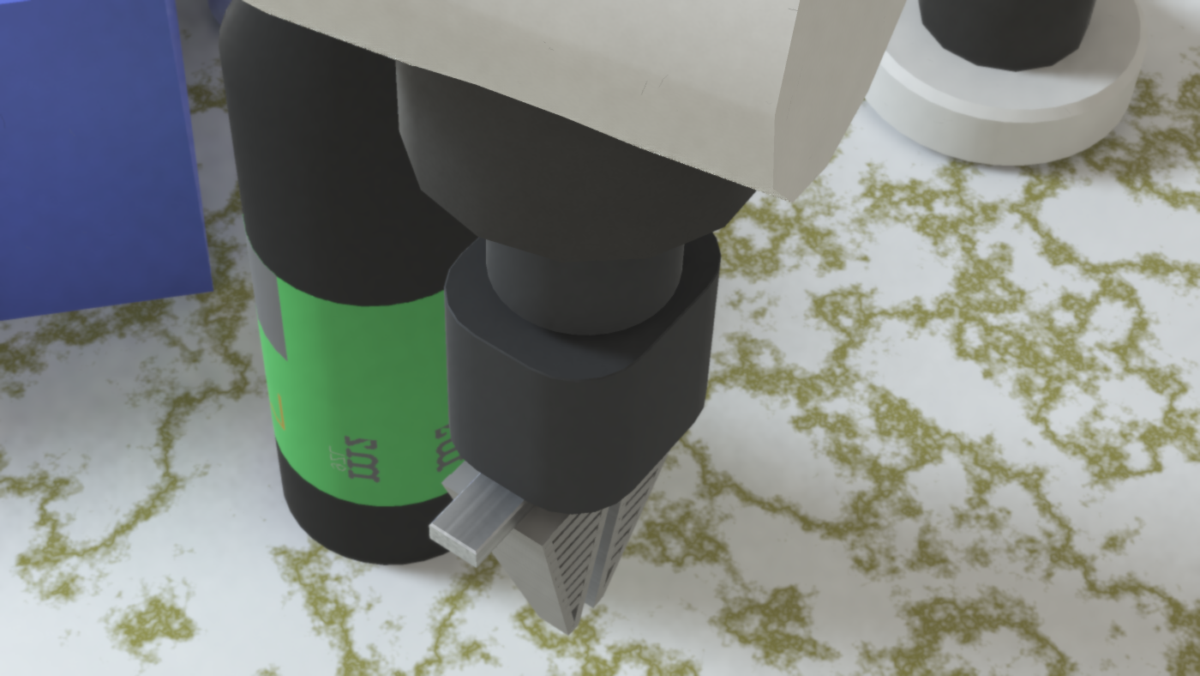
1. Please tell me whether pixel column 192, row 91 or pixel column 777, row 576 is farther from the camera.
pixel column 192, row 91
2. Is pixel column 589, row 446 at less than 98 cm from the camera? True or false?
true
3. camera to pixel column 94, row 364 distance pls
approx. 87.3 cm
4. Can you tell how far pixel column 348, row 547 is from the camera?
approx. 81.4 cm
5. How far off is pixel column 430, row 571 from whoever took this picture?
approx. 81.7 cm
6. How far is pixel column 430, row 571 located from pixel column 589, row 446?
approx. 36.0 cm
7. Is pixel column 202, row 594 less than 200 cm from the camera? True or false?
true
